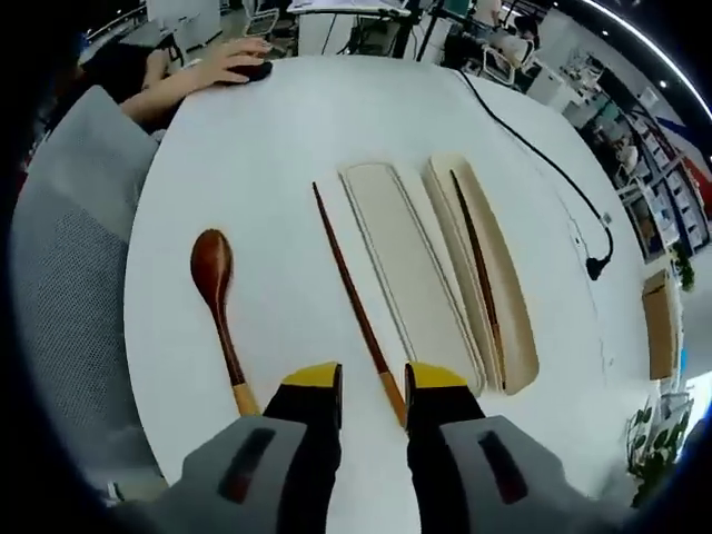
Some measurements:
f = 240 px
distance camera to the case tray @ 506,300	18.2 cm
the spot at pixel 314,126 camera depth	24.4 cm
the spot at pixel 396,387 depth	15.7 cm
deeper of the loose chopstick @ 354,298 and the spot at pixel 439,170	The spot at pixel 439,170
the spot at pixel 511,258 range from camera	19.0 cm
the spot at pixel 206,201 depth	18.7 cm
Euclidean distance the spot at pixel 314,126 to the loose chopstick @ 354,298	20.7 cm
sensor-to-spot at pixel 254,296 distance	16.5 cm
